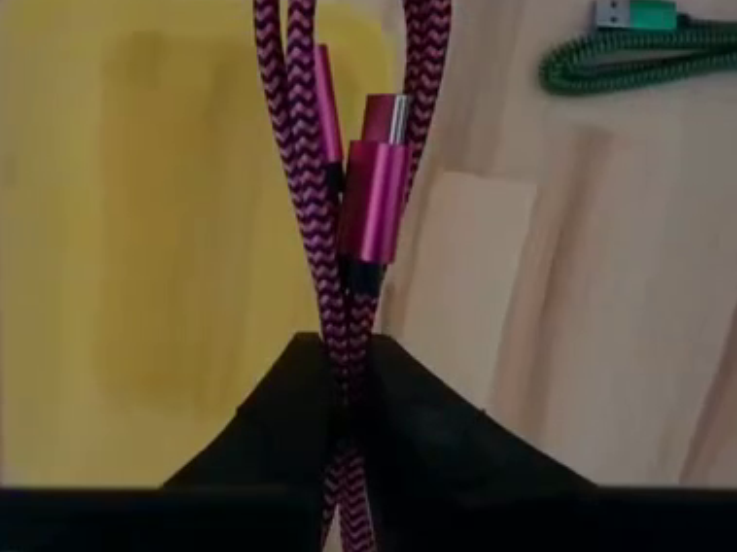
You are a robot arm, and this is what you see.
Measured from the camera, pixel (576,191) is 0.266 m away.
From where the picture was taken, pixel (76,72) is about 0.239 m away.
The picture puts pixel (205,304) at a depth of 0.268 m.
